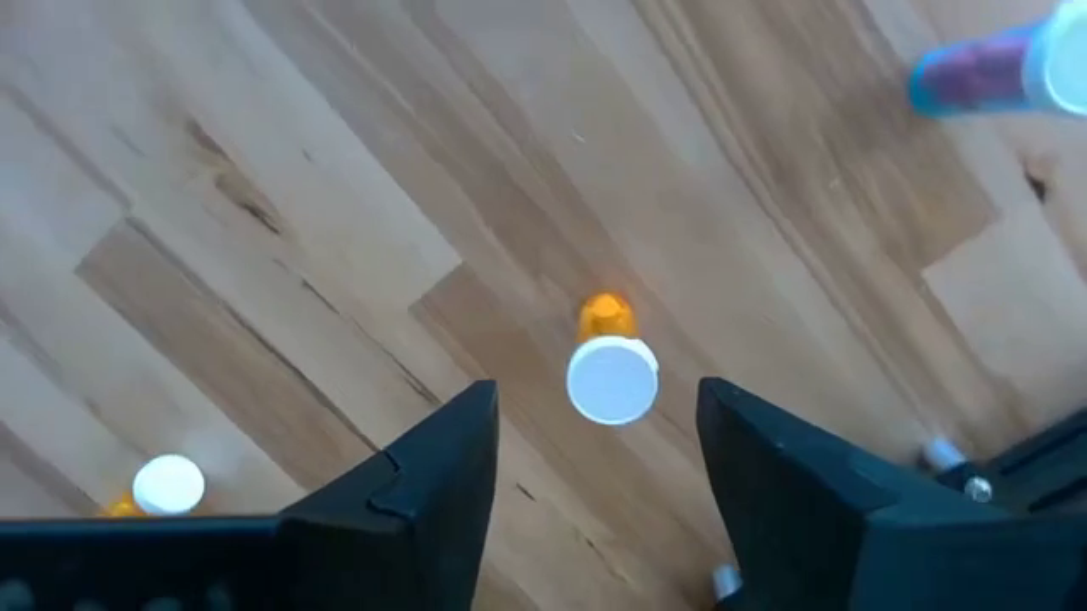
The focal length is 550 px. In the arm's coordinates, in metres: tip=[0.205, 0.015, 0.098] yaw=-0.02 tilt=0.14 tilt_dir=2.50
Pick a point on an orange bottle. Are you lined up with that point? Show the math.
Orange bottle: at (610, 364)
Where the gripper would land: (612, 279)
Offset right in the image ~ 0.000 m
Offset up in the image ~ -0.011 m
Image right, in the arm's axes = (cos(yaw), sin(yaw)) = (cos(-0.02), sin(-0.02)) = (1.000, -0.020)
Image up, in the arm's axes = (-sin(yaw), cos(yaw)) = (0.020, 1.000)
Move = offset right * image right + offset up * image up = 0.000 * (1.000, -0.020) + (-0.011) * (0.020, 1.000) = (0.000, -0.011) m
Target = tip + move = (0.205, 0.015) + (0.000, -0.011) = (0.205, 0.004) m
Length of the move = sqrt(0.000**2 + (-0.011)**2) = 0.011 m
Lined up (within 0.02 m)? 0.011 < 0.02, so yes
